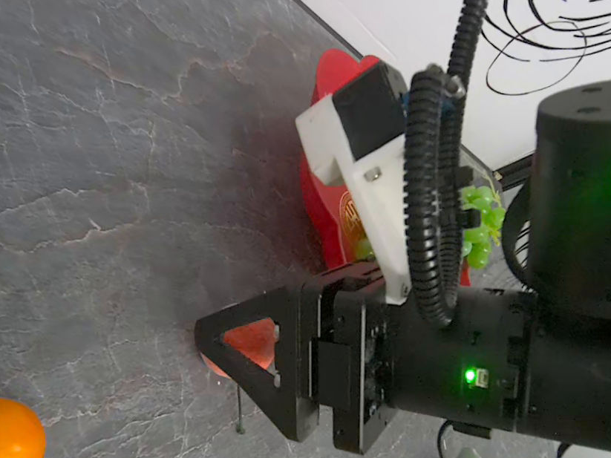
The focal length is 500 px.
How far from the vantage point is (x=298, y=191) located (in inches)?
16.11

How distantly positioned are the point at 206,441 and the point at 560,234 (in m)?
0.202

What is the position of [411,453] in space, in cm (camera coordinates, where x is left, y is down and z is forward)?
(-9.3, 18.4, 41.4)

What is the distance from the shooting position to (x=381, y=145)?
0.713ft

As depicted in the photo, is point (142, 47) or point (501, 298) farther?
point (142, 47)

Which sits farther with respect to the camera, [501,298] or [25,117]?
[25,117]

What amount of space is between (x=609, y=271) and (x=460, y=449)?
1.267ft

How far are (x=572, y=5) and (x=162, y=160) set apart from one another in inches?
20.90

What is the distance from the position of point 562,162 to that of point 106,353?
0.687 feet

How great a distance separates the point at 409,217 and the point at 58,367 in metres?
0.169

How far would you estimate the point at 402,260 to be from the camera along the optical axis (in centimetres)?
21.4

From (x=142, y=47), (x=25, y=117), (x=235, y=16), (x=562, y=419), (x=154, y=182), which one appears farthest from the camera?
(x=235, y=16)

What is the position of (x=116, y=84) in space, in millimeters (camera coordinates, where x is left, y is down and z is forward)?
(111, -76, 307)

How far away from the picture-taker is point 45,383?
213mm

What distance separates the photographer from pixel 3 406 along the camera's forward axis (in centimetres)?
17.6

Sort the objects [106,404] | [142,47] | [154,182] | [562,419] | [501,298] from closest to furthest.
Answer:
1. [562,419]
2. [501,298]
3. [106,404]
4. [154,182]
5. [142,47]

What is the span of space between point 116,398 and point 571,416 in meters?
0.201

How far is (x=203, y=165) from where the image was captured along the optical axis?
0.339m

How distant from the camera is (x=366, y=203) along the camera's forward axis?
0.717 ft

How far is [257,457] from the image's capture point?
28.7cm

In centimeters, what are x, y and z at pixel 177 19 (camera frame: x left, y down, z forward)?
(8.9, -13.0, 36.6)

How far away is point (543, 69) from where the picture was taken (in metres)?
0.703

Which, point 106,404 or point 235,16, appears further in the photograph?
point 235,16
